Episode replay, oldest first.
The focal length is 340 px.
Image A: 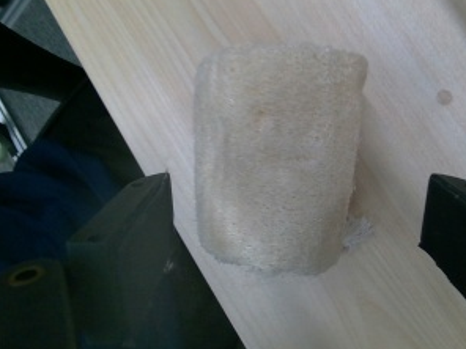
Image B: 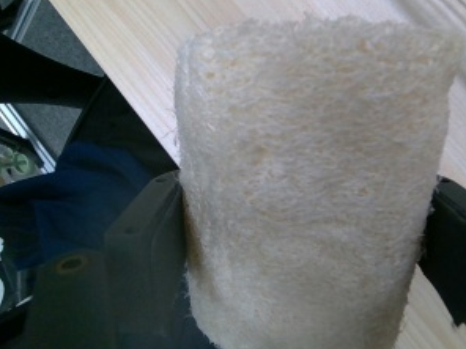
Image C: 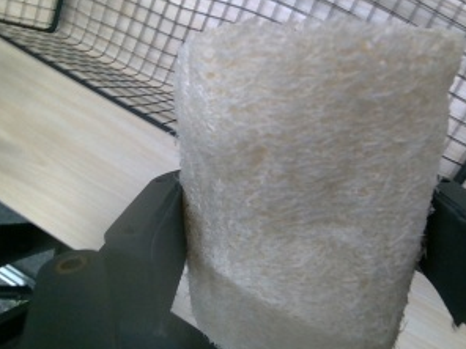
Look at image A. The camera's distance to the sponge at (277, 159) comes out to 11.1 cm.
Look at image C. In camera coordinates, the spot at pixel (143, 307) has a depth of 6.9 cm.
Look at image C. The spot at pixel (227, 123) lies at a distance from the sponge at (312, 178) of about 1.9 cm.
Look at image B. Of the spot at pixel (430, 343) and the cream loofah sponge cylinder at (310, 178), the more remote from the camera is the spot at pixel (430, 343).
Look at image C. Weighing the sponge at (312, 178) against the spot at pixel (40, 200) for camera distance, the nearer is the sponge at (312, 178).
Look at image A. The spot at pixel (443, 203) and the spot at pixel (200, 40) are 14.5 cm apart.
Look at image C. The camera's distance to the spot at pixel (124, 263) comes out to 6.7 cm.
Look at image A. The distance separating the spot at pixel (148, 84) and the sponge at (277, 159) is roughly 11.7 cm.
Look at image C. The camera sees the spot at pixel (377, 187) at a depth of 6.5 cm.
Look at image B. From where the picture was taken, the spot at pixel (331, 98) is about 5.9 cm away.
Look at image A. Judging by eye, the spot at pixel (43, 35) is 114.6 cm from the camera.
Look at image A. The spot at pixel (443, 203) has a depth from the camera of 8.4 cm.
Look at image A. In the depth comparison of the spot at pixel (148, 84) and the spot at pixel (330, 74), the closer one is the spot at pixel (330, 74).
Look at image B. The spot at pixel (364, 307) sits 7.4 cm from the camera.
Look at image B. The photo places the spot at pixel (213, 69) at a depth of 6.2 cm.
